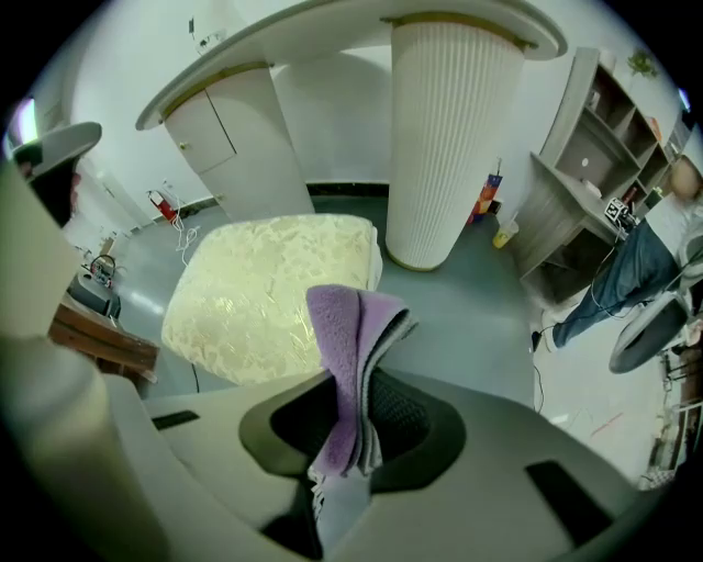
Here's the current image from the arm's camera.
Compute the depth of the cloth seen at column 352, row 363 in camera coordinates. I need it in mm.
91 millimetres

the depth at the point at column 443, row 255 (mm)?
558 millimetres

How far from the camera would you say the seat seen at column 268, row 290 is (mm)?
173 millimetres

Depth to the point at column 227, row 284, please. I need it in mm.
183 millimetres

